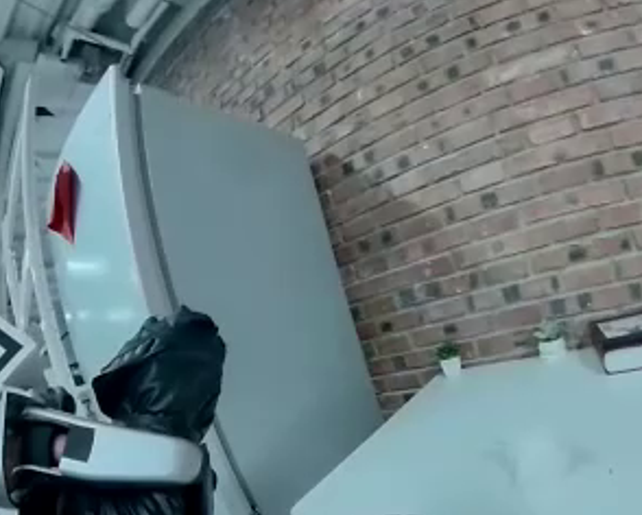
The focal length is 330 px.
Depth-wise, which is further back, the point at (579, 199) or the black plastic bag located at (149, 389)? the point at (579, 199)
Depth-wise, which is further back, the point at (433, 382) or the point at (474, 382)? the point at (433, 382)
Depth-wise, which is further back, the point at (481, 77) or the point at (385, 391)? the point at (385, 391)
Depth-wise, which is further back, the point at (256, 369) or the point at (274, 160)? the point at (274, 160)
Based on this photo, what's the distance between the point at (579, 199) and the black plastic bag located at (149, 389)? 835 mm
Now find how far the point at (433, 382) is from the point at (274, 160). 693 mm
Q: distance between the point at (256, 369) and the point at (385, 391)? 495 mm
